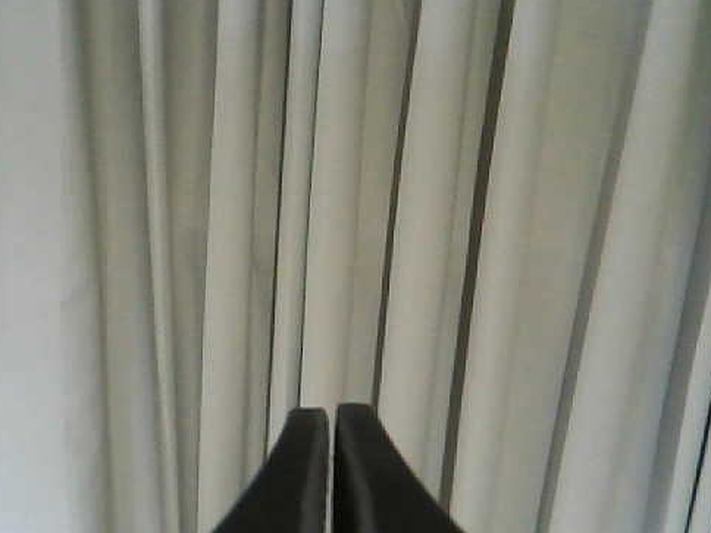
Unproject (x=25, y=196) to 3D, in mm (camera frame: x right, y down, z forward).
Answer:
(-388, -83, 851)

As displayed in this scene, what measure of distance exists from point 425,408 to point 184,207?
1.360 ft

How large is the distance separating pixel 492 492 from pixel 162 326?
50.2 cm

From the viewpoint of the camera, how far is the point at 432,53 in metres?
0.83

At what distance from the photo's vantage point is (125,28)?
2.769 feet

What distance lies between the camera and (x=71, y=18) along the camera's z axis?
2.630 ft

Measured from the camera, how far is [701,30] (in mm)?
846

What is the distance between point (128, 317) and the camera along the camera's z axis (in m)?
0.95

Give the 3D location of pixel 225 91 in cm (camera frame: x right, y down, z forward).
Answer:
(-15.5, -20.8, 86.7)

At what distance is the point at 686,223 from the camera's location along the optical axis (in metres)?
0.92

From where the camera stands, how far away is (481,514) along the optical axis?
3.289ft

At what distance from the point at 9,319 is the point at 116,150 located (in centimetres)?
24.5

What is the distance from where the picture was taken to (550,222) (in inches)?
36.77

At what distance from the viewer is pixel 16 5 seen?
0.80 meters

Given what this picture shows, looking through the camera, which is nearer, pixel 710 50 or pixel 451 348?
pixel 710 50

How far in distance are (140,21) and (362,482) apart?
845mm

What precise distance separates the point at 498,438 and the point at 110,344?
52.7 cm

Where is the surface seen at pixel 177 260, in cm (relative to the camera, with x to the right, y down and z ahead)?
(-23.4, -0.7, 94.7)

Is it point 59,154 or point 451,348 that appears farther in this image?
point 451,348

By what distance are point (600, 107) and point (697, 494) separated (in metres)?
0.52
